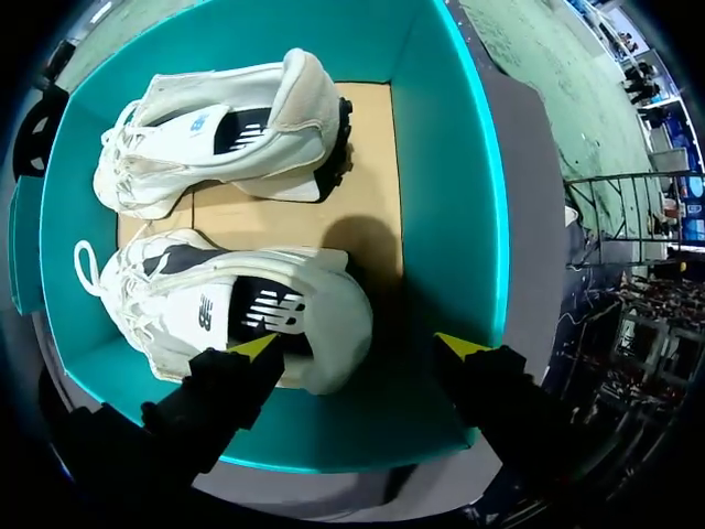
**Tell me the distance from the viewpoint to the teal cardboard shoebox at pixel (441, 165). Report lengths in cm. Reply in plain English.**
About 12.6 centimetres from the camera.

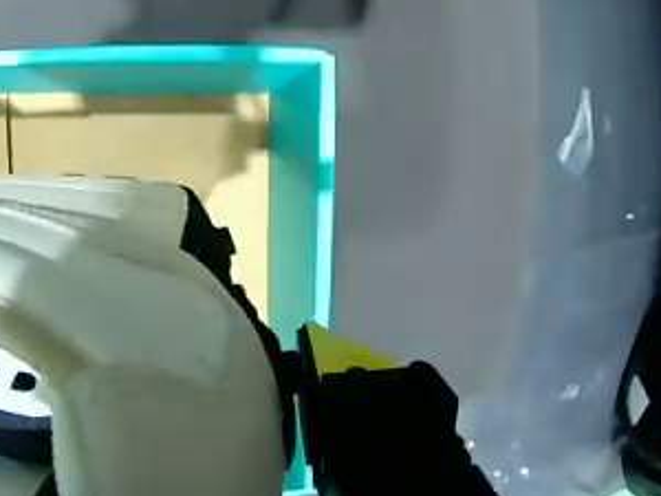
**Tell me the distance from the viewpoint to the box at pixel (305, 181). Report lengths in cm. Reply in plain English.**
About 27.1 centimetres from the camera.

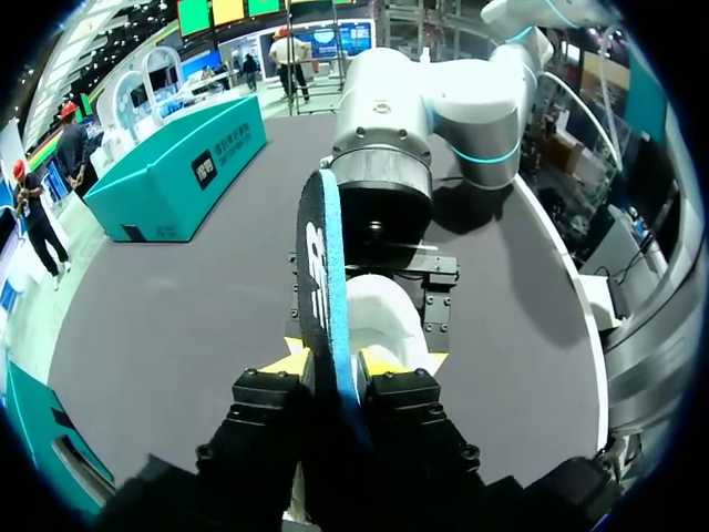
**Tell me the distance from the viewpoint to the surface at (480, 228). Report lengths in cm. Reply in plain English.**
About 30.7 centimetres from the camera.

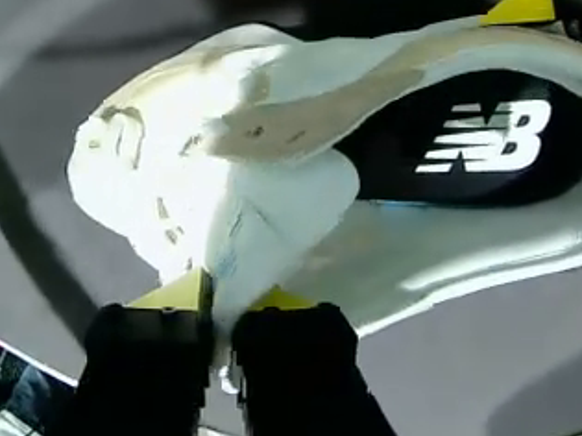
**Tell me the distance from the viewpoint to the surface at (233, 405). Report lengths in cm. Reply in plain English.**
About 35.3 centimetres from the camera.

